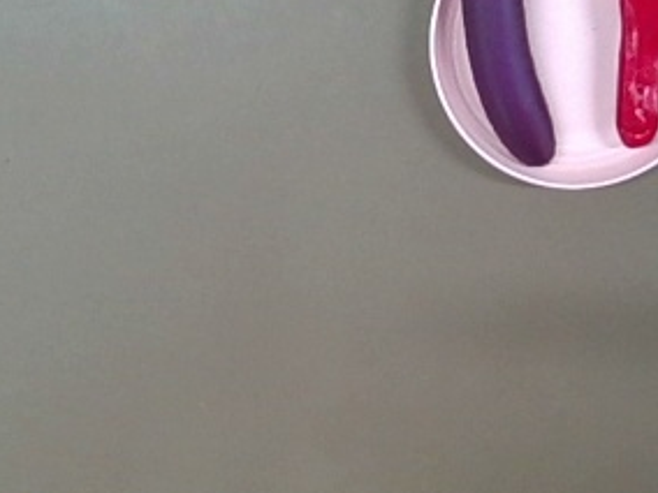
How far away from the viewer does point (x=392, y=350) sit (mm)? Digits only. 676
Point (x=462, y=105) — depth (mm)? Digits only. 611
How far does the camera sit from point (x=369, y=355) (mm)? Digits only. 679
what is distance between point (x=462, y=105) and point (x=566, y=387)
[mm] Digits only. 228
